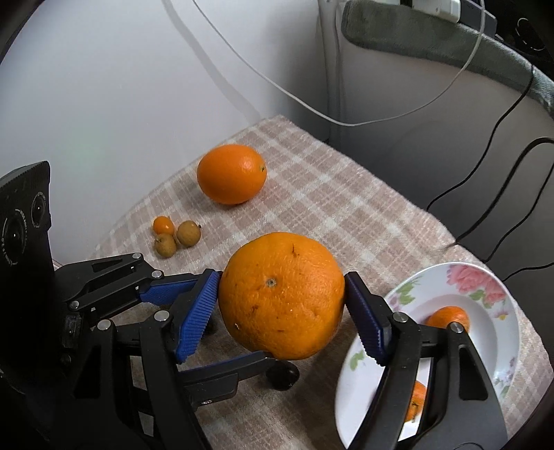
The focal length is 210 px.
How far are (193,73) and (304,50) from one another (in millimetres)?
193

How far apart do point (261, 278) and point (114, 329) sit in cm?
7.2

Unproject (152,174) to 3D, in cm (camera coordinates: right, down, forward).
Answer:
(-18.8, -6.6, 27.1)

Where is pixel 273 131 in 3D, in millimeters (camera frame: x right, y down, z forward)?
(-9, -130, 298)

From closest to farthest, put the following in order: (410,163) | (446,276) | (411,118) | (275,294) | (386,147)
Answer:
(275,294), (446,276), (411,118), (410,163), (386,147)

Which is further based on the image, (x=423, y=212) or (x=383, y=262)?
(x=423, y=212)

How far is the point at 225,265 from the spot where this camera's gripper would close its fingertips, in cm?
8.7

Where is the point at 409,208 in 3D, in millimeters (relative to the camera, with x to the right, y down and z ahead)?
(135, -10, 192)

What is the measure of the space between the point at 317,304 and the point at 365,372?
0.080m

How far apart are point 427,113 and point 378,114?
0.099 meters

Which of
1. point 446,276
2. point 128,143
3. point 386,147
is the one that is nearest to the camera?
point 446,276

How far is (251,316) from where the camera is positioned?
0.090 meters

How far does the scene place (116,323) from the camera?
0.170m

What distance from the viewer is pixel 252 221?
22.1 cm

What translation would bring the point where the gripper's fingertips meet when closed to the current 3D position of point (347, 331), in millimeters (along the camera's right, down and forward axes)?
(53, 53, 17)

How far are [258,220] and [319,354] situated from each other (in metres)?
0.143

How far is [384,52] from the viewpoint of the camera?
0.211 meters

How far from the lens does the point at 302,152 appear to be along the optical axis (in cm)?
26.6

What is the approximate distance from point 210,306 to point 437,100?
0.341 meters

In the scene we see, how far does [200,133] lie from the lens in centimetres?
28.4

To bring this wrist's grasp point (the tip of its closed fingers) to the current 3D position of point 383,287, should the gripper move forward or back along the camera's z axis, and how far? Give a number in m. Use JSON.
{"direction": "forward", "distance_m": 0.030}

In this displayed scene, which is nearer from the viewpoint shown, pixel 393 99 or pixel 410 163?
pixel 393 99

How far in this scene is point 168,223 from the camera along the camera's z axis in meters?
0.222

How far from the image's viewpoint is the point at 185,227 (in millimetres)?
205

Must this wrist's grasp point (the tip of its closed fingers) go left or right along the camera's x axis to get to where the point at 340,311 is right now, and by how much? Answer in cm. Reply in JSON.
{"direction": "right", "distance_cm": 3.0}

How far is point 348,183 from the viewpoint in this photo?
8.89 inches

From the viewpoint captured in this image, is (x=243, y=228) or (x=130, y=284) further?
(x=243, y=228)
